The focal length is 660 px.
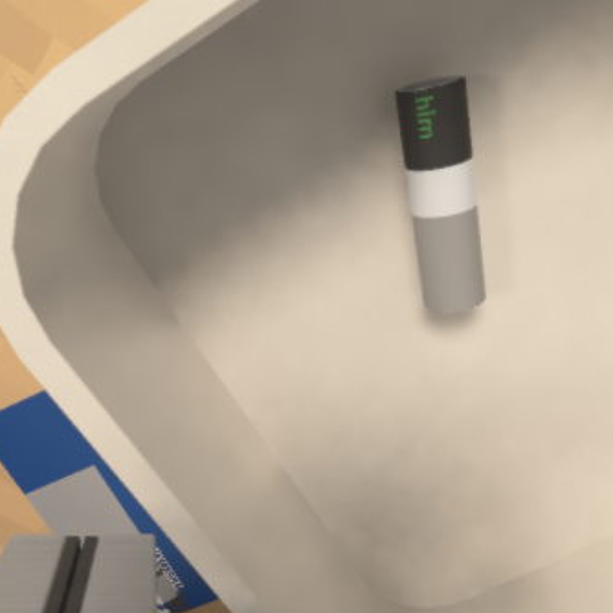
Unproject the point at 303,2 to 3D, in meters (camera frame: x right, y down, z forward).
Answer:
(-0.001, -0.064, 0.141)

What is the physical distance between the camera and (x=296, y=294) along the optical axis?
0.17 m

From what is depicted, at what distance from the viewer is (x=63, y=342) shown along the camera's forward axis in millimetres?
99

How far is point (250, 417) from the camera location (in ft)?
0.58

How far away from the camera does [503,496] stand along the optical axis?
19.4cm

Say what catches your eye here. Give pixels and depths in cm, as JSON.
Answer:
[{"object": "battery", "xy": [443, 191], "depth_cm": 14.5}, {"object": "bin", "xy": [382, 441], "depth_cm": 18.3}]

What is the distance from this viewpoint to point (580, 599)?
19.1 cm

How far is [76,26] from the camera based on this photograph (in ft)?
0.46

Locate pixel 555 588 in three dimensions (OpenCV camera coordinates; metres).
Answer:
(0.071, 0.081, 0.198)

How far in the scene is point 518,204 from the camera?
0.16 m

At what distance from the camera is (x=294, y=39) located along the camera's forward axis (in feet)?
0.47
